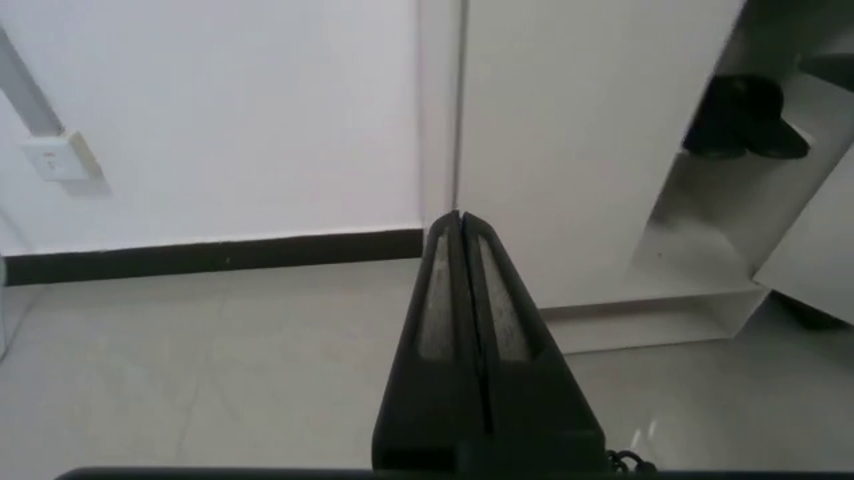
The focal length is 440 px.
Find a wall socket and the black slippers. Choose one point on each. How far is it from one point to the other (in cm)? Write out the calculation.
Wall socket: pixel (56, 158), depth ≈ 53.2 cm
Black slippers: pixel (741, 119), depth ≈ 45.7 cm
Difference in the image plane ≈ 78.5 cm
Depth difference = 53.2 - 45.7 = 7.5 cm
Straight-line distance = √(difference in the image plane² + depth difference²) = √(78.5² + 7.5²) = 78.9 cm
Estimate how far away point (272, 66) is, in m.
0.52
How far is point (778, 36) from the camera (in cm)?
48.2
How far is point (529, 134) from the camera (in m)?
0.37
